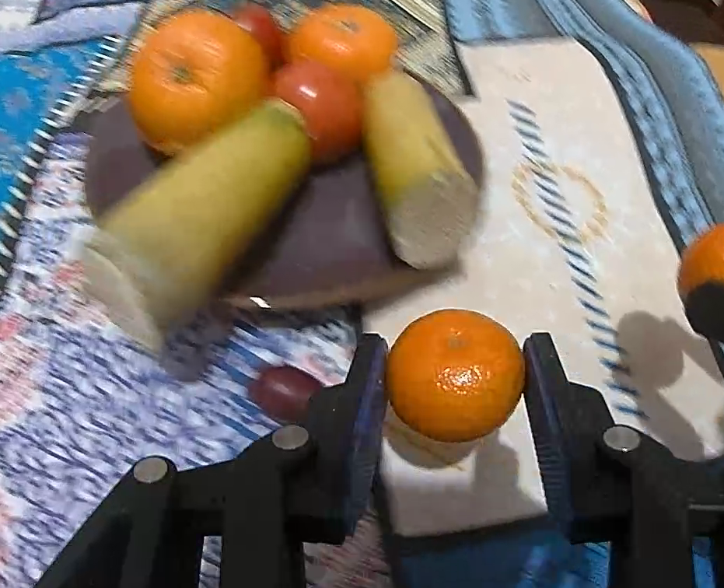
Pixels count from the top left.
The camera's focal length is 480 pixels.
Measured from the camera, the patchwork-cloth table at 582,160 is 236mm away.
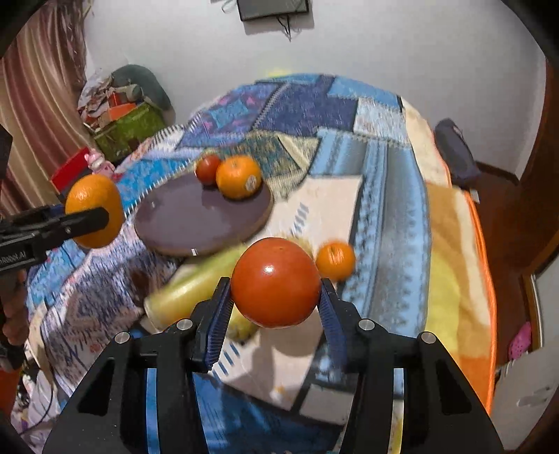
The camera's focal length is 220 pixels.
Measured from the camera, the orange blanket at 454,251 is 162mm away.
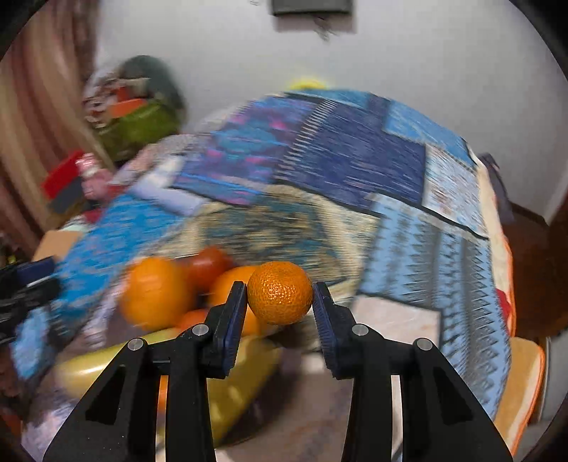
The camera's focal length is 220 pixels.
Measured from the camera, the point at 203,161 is 395mm away.
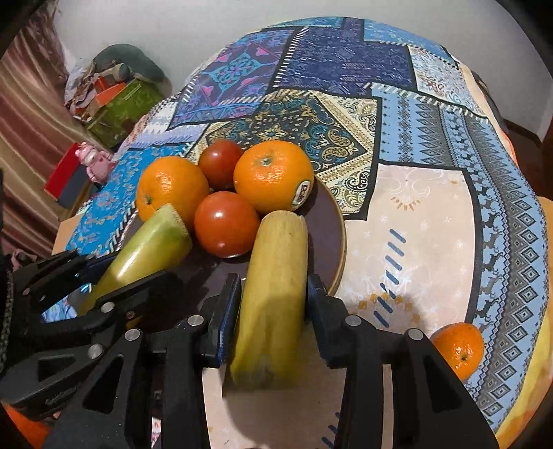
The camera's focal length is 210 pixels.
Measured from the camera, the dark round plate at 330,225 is 151mm away.
